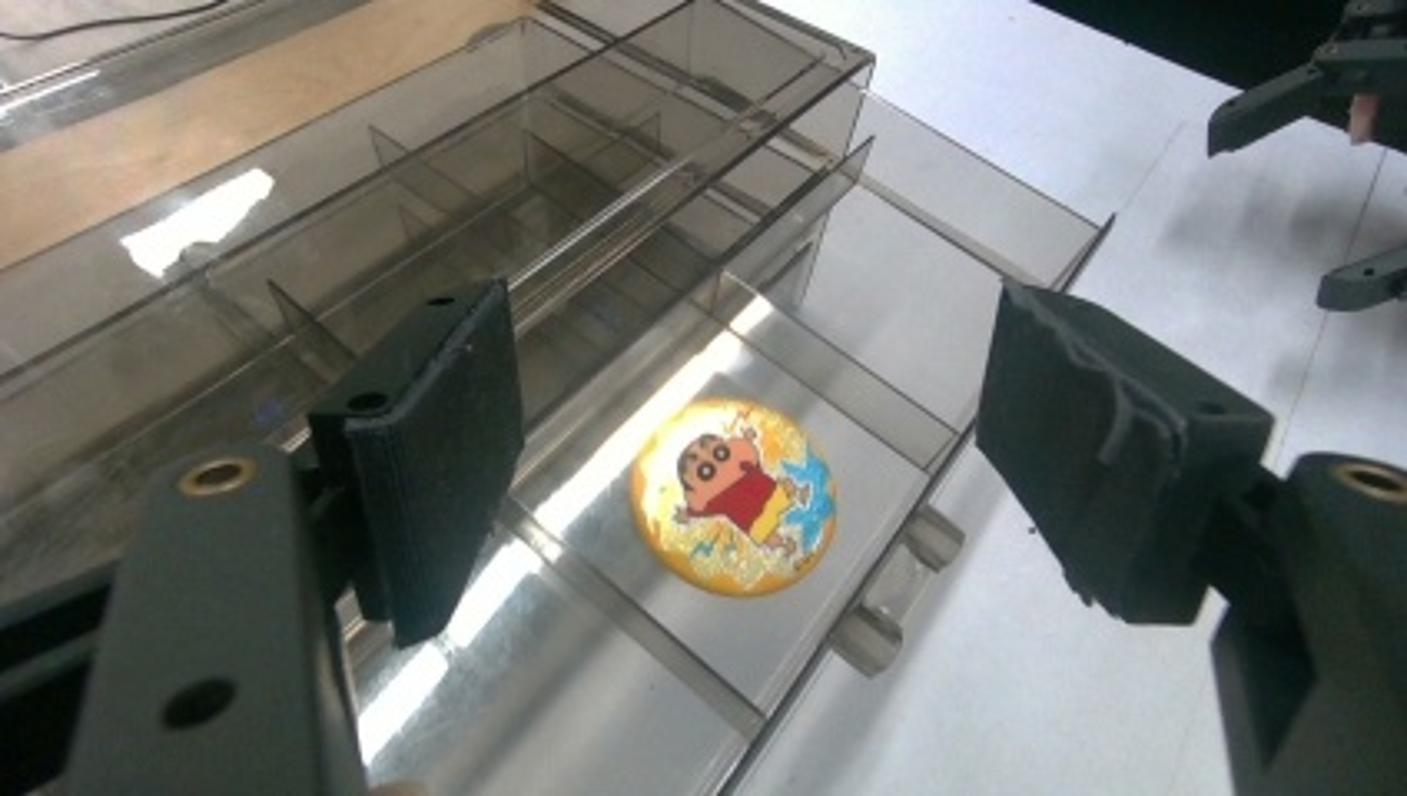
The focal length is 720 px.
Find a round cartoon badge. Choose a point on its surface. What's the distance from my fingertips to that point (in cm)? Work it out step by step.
Where the fingertips would meet: at (735, 367), depth ≈ 10.8 cm
Round cartoon badge: at (731, 475), depth ≈ 15.1 cm
Ahead = object depth - fingertip depth = 15.1 - 10.8 = 4.3 cm
Right of the fingertips ≈ 0.1 cm
Down from the fingertips ≈ 2.1 cm
Straight-line distance = √(ahead² + right² + down²) = √(4.3² + 0.1² + 2.1²) = 4.8 cm
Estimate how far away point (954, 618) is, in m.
0.218
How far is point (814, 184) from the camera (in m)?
0.202
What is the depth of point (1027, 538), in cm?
23.6
